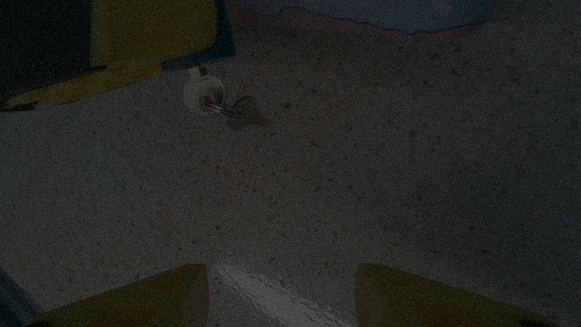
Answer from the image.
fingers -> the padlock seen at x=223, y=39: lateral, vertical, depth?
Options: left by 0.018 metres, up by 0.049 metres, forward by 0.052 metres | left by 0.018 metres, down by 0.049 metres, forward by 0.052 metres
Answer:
left by 0.018 metres, up by 0.049 metres, forward by 0.052 metres
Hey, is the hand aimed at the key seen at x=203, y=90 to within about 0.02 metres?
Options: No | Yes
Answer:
No
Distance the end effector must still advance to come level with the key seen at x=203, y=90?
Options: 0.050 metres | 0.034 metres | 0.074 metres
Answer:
0.050 metres
